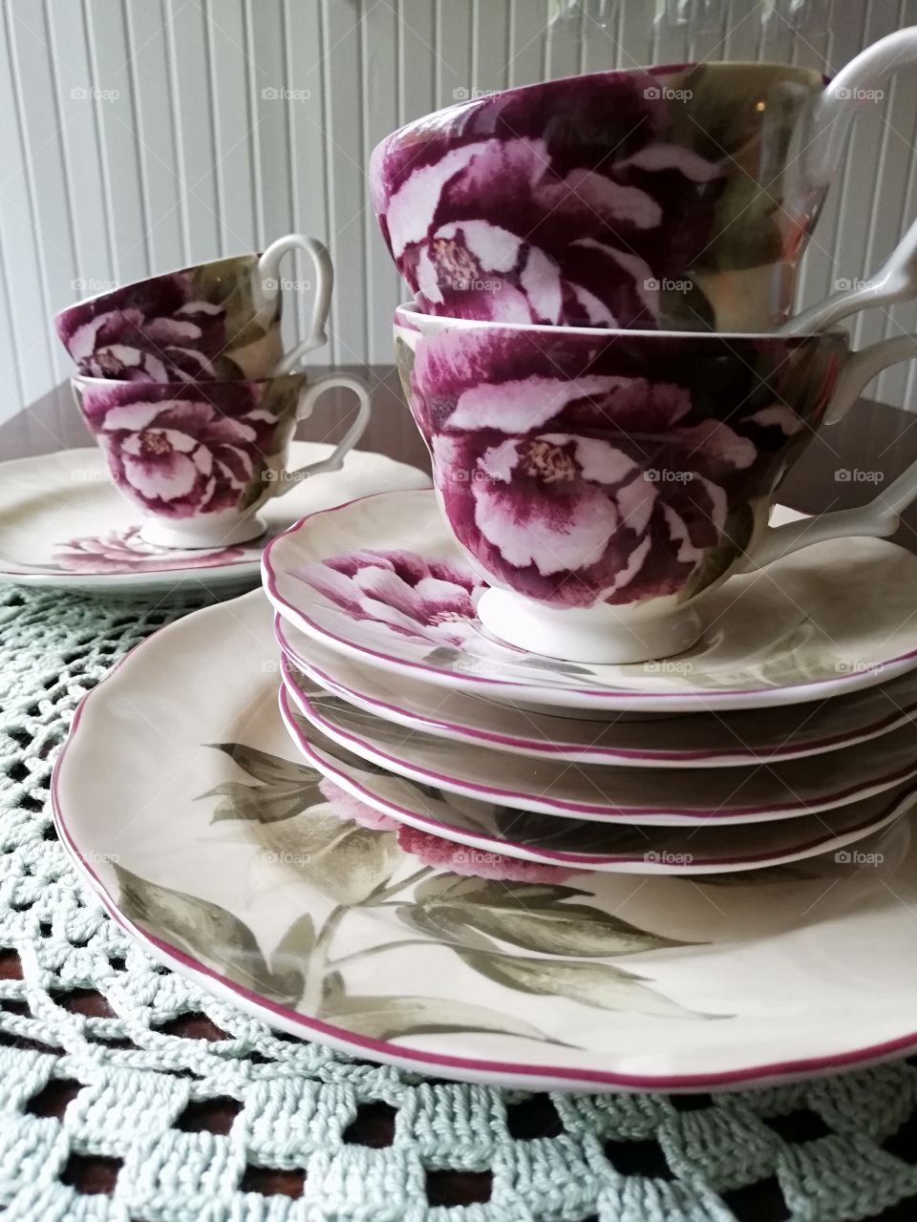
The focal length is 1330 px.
(1) What is the distance between the camera and the teacup foot at x=589, y=629? Roughly is fine.
Solution: 31 cm
(2) What is the distance between the camera and the teacup rim at x=629, y=332? Roughly is fine.
Solution: 27 cm
(3) What is the distance between the camera and the white porcelain cup at x=206, y=449? Roughly is fine.
Solution: 46 cm
(4) What is the distance between the camera and the point at x=639, y=944? Roughly is fine.
Solution: 25 cm
(5) What is the distance between the camera and the point at x=738, y=247? Roughly is fine.
Solution: 29 cm
(6) What is the distance between the camera and the point at x=87, y=371? Roughly is fine.
Solution: 47 cm
(7) How far is the point at x=119, y=367 from where the picture was taken? Roughly is fine.
Solution: 46 cm
